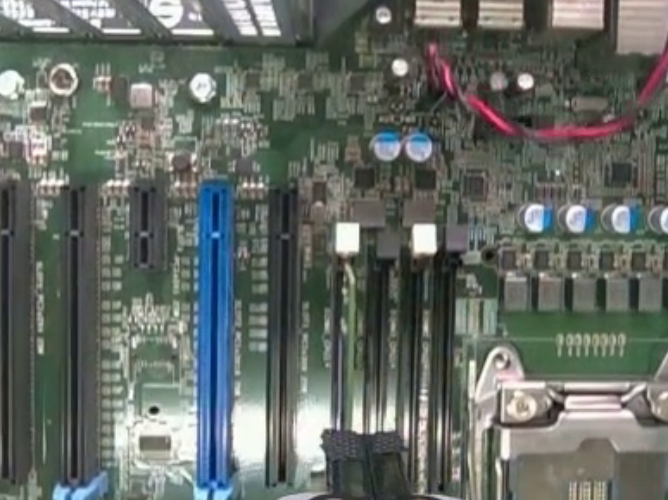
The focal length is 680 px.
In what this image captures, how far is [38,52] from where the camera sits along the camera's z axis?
203 mm

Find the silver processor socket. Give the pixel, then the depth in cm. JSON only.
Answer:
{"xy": [589, 426], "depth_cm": 21.2}

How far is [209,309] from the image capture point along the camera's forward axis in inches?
8.08

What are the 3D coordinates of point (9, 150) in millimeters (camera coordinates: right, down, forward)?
(-100, -31, 206)

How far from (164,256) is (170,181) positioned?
2.3 cm

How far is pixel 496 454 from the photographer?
0.216 meters

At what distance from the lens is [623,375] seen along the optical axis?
0.219 metres

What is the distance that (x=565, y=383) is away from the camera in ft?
0.702

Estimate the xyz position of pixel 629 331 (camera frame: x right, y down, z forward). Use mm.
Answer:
(94, 26, 217)

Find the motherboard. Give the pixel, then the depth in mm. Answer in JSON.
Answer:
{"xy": [297, 104], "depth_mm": 207}

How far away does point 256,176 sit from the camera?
0.686 feet

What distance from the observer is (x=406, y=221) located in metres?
0.207

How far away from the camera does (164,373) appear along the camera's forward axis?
215mm

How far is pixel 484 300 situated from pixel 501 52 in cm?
7.8

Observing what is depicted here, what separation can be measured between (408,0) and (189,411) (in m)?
0.143

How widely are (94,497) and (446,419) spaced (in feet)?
0.363
